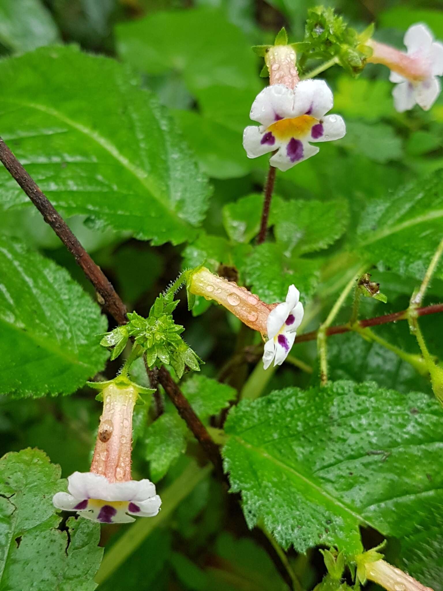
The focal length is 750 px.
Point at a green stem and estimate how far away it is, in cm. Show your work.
Pixel: (151, 522)
Edge pixels: (95, 582), (208, 465)
Size in pixels = sqrt((208 - 95)^2 + (582 - 465)^2) = 163 px
Real size: about 5.1 cm
Distance = focal length * real size / size in pixels = 750 * 5.1 / 163 = 23.5 cm
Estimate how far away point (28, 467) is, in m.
0.191
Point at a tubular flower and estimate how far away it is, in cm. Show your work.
Pixel: (112, 469)
Edge pixels: (104, 522), (121, 386)
Size in pixels = sqrt((121 - 104)^2 + (522 - 386)^2) = 137 px
Real size: about 3.1 cm
Distance = focal length * real size / size in pixels = 750 * 3.1 / 137 = 17.0 cm
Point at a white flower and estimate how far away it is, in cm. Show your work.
Pixel: (108, 498)
Edge pixels: (55, 495), (160, 503)
Size in pixels = sqrt((160 - 55)^2 + (503 - 495)^2) = 105 px
Real size: about 2.3 cm
Distance = focal length * real size / size in pixels = 750 * 2.3 / 105 = 16.4 cm
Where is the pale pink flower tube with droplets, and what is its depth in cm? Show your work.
Pixel: (114, 434)
Edge pixels: (110, 482), (120, 387)
Size in pixels = sqrt((120 - 110)^2 + (482 - 387)^2) = 96 px
Real size: about 2.2 cm
Distance = focal length * real size / size in pixels = 750 * 2.2 / 96 = 17.2 cm
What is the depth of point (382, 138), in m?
0.327
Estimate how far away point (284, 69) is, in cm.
19.2
